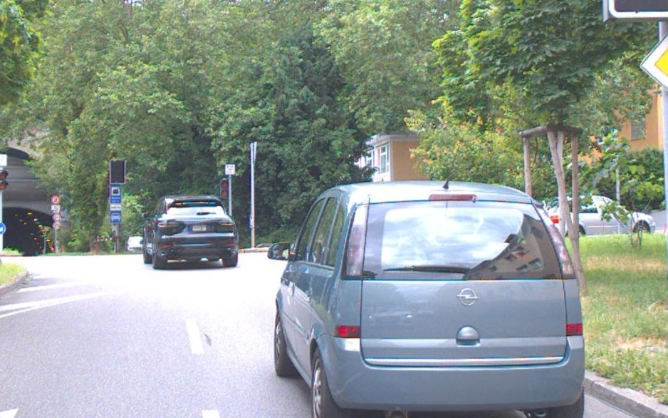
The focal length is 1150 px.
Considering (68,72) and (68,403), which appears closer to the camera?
(68,403)

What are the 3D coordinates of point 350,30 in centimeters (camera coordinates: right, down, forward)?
(64, -664, 4496)

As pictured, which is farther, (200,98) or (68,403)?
(200,98)

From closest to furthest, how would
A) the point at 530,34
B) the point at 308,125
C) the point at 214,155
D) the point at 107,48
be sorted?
the point at 530,34, the point at 308,125, the point at 214,155, the point at 107,48

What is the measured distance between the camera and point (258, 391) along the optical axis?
9.04 meters

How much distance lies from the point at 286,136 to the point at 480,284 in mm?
42236

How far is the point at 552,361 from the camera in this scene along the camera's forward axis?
635cm

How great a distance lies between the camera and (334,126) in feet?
161

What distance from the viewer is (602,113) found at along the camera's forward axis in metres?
53.0

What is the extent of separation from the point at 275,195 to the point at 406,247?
4323cm

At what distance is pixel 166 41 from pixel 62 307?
43.5 meters

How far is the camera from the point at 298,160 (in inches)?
1862

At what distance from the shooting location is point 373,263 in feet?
21.3

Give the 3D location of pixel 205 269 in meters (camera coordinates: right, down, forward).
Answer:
(-2.97, 1.32, 26.48)

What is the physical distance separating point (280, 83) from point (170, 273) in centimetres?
2344

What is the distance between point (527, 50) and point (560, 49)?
41cm

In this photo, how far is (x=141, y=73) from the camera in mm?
48632

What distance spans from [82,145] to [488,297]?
51555 millimetres

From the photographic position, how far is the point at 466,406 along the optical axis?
247 inches

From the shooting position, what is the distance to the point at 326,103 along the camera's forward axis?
161 ft

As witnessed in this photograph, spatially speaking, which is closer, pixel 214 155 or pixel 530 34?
pixel 530 34

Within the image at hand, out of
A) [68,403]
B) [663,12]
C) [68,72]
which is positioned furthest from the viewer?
[68,72]

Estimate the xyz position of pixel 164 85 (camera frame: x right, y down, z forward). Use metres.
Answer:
(-7.26, -5.04, 48.95)
